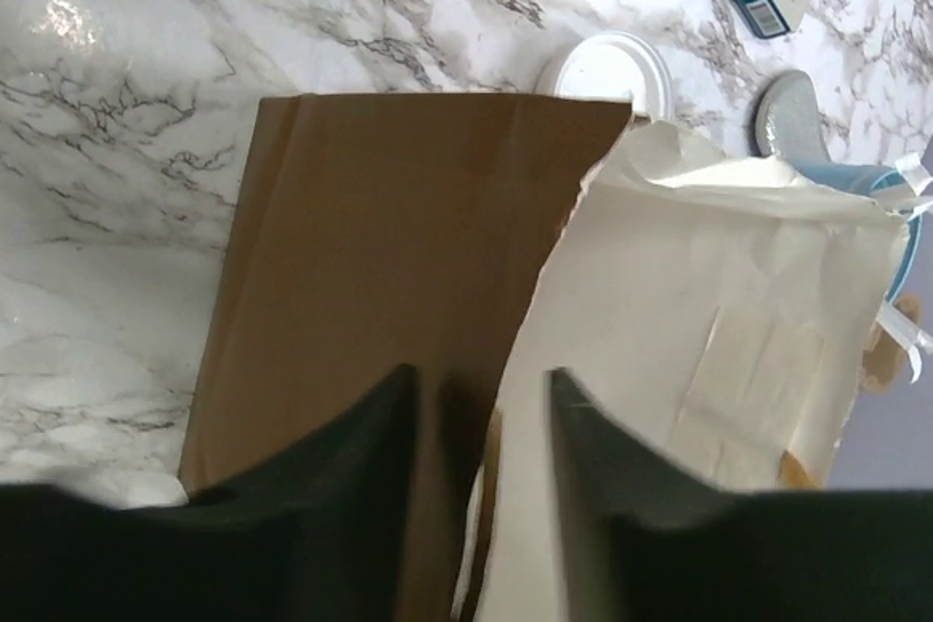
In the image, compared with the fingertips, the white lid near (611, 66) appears higher.
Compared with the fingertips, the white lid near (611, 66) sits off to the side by 0.080m right.
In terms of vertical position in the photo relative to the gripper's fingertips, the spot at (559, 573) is further down.
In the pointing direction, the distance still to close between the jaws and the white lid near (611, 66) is 0.331m.
